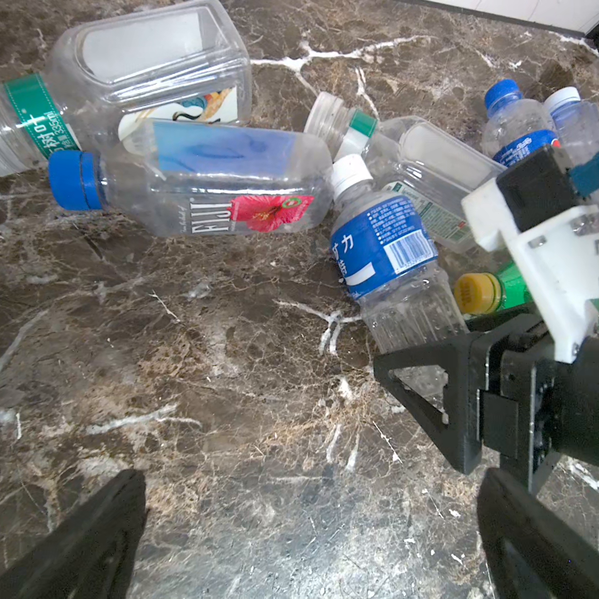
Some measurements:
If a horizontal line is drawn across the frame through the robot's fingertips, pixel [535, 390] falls above it.
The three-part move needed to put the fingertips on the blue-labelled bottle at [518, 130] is 19.7 cm to the right, 8.0 cm up and 27.8 cm forward.
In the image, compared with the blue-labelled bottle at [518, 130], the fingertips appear lower.
